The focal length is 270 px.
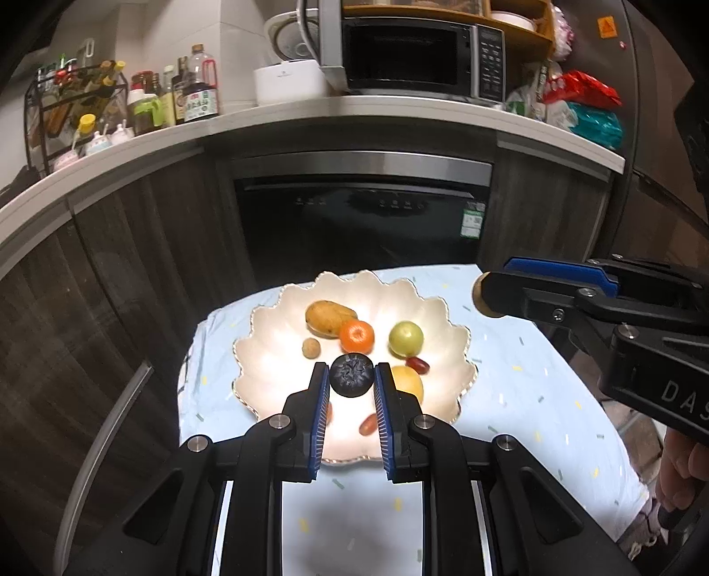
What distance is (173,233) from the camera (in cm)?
46.3

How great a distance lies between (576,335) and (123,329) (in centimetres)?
56.0

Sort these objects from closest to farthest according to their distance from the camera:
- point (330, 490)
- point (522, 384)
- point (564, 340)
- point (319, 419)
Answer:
point (319, 419), point (330, 490), point (522, 384), point (564, 340)

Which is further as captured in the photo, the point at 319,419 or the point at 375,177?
the point at 375,177

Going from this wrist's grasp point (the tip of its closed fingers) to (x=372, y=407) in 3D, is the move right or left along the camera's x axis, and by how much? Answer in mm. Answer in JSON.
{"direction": "right", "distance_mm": 25}

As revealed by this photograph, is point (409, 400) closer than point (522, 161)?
Yes

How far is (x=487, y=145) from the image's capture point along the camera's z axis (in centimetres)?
42.2

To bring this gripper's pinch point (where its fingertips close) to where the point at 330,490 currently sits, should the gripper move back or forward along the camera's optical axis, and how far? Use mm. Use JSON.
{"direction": "forward", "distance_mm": 100}

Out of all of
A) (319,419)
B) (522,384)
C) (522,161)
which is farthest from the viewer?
(522,161)

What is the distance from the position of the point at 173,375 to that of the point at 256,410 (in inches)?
15.38

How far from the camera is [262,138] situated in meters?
0.496

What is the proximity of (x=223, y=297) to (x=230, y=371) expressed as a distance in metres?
0.391

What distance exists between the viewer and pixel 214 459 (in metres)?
0.063

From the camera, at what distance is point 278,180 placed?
55.9 centimetres

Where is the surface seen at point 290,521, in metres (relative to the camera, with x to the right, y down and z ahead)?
(-0.060, 0.217, 0.200)

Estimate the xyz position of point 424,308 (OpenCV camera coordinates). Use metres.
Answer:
(0.103, 0.009, 0.372)

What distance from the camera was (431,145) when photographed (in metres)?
0.452

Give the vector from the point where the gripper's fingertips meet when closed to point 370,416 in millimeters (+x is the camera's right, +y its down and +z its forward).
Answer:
(22, 91, 151)

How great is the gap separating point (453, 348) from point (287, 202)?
479 millimetres

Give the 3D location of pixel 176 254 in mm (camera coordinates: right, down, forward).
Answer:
(-367, -98, 481)

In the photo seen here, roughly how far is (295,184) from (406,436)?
0.587 meters

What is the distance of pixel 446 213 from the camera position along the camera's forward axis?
0.535 m

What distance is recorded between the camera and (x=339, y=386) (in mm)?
114

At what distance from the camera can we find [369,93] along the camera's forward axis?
575 mm

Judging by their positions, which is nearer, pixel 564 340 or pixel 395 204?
pixel 395 204

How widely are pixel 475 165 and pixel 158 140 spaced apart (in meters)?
0.608

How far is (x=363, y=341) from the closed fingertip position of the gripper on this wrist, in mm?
219
